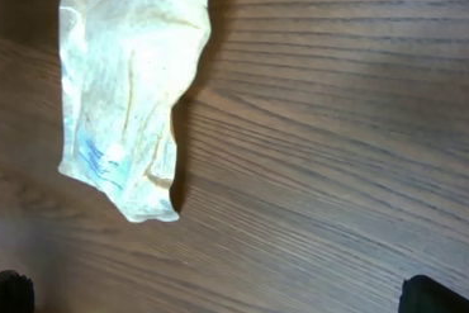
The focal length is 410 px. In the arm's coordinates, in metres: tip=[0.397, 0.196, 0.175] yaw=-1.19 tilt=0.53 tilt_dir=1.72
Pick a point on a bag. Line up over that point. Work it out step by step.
Bag: pixel (133, 14)
Going straight down, the gripper lands at: (378, 122)
Gap right in the image ≈ -0.165 m
Gap up in the image ≈ 0.061 m
Image right, in the arm's axes = (cos(yaw), sin(yaw)) = (cos(-1.19), sin(-1.19)) = (0.372, -0.928)
Image up, in the arm's axes = (-sin(yaw), cos(yaw)) = (0.928, 0.372)
Move = gap right · image right + gap up · image up = -0.165 · (0.372, -0.928) + 0.061 · (0.928, 0.372) = (-0.005, 0.176) m
New position = tip + move = (0.397, 0.196) + (-0.005, 0.176) = (0.392, 0.372) m
Length of the move = √((-0.005)² + 0.176²) = 0.176 m
Lined up to begin with (within 0.02 m)? 0.176 ≥ 0.02, so no
